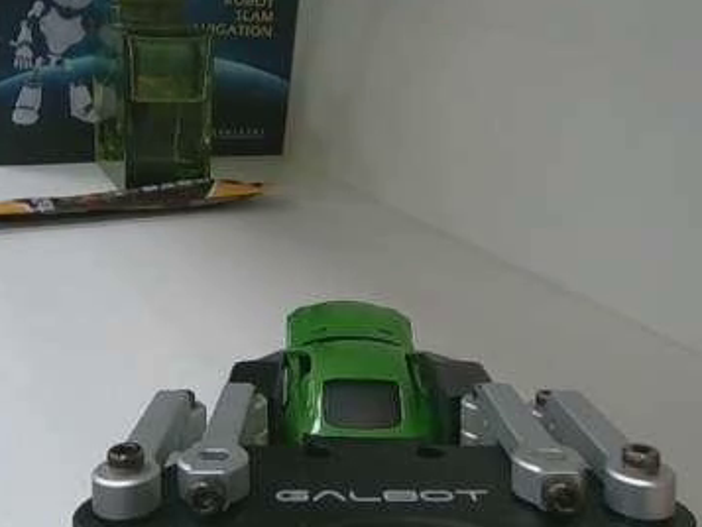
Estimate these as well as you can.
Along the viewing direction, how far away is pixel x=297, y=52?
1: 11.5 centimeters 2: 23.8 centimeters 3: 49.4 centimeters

3: 49.4 centimeters

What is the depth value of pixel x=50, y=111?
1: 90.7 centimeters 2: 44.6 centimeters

2: 44.6 centimeters

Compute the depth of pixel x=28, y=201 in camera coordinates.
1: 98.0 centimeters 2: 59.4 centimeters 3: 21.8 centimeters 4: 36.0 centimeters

4: 36.0 centimeters

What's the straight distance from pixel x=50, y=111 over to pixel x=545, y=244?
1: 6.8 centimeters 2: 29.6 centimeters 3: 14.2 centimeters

2: 29.6 centimeters

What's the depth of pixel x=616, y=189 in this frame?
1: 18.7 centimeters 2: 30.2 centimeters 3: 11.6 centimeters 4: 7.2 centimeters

2: 30.2 centimeters

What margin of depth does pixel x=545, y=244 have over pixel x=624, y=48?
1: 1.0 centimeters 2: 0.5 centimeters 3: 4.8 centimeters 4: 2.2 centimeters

3: 4.8 centimeters

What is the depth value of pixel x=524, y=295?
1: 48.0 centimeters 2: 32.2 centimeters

2: 32.2 centimeters

